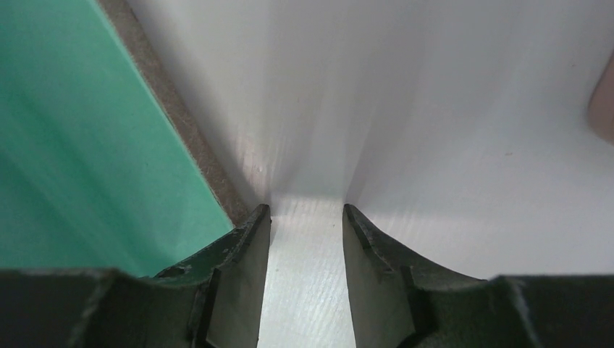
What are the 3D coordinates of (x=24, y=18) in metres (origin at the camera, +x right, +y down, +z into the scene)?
(-0.106, -0.058, 0.115)

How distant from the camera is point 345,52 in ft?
0.387

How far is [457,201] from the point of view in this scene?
146 millimetres

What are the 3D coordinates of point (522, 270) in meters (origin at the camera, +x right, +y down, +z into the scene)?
(0.114, 0.051, 0.165)

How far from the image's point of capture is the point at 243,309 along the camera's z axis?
84 millimetres

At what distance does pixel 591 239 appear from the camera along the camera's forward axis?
15.4 cm

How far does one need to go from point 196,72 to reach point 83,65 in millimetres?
44

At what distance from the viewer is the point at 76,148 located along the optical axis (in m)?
0.135

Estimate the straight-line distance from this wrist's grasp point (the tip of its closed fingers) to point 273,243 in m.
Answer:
0.028

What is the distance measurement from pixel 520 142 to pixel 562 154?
0.020m

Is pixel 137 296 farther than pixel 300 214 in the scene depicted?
No

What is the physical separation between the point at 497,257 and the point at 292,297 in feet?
0.369

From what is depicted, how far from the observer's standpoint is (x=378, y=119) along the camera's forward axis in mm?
129

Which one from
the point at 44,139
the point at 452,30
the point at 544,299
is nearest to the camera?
the point at 544,299

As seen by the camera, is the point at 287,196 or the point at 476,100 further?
the point at 287,196

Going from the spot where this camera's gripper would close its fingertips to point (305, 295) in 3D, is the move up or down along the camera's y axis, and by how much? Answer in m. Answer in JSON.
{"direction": "down", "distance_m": 0.052}

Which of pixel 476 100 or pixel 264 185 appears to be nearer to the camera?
pixel 476 100

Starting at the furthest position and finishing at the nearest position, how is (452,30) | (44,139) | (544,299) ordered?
1. (44,139)
2. (452,30)
3. (544,299)

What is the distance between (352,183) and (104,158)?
0.112 meters

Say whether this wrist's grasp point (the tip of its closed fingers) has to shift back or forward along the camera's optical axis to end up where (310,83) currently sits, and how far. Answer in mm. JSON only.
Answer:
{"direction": "back", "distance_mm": 26}

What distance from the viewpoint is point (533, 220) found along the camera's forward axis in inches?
5.90

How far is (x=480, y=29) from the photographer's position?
0.113 meters

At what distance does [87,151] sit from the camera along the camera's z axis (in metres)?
0.136

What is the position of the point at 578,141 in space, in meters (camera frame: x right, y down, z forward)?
(0.114, -0.014, 0.131)

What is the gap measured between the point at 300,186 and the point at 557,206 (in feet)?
0.400

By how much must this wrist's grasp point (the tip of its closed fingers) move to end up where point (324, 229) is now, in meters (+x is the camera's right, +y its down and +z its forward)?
(0.009, 0.010, 0.007)

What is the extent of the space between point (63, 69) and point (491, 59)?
16.6 centimetres
